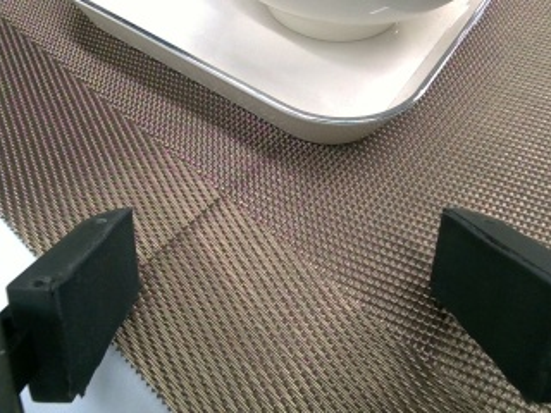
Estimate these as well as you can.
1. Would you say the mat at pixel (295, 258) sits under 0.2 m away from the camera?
yes
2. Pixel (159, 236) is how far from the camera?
approx. 0.108 m
